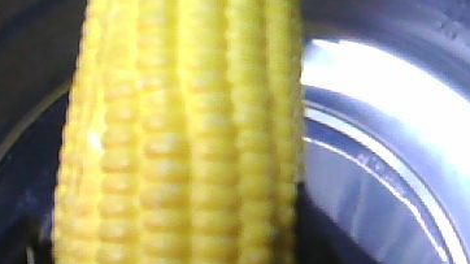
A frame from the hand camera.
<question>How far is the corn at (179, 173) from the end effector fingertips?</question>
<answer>2.5 centimeters.</answer>
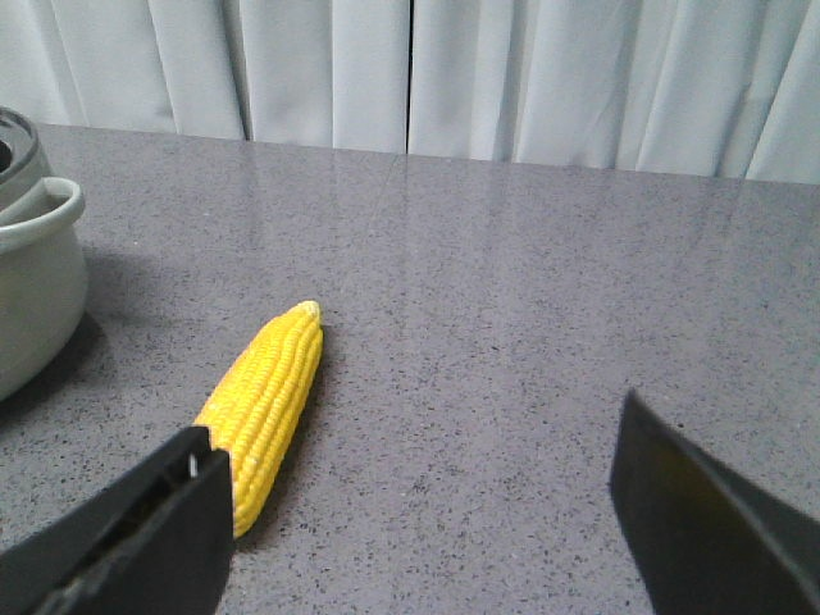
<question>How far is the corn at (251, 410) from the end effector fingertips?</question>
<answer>22.9 centimeters.</answer>
